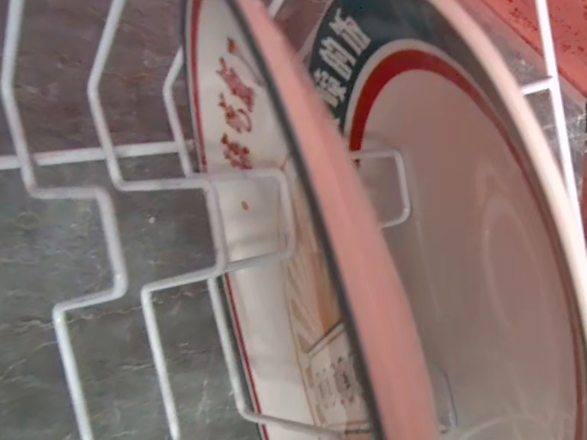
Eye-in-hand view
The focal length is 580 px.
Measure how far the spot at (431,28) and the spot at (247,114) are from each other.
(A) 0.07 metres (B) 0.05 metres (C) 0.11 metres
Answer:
A
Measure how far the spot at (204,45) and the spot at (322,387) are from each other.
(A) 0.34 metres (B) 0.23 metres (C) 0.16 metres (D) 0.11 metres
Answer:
D
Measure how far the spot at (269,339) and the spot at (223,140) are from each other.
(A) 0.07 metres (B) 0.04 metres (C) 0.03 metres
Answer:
A
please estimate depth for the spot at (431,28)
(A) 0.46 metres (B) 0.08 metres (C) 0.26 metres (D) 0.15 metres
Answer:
D
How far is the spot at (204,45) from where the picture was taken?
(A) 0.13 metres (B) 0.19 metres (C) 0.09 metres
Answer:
B
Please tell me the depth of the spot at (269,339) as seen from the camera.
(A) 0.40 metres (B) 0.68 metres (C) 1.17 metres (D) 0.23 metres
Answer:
D
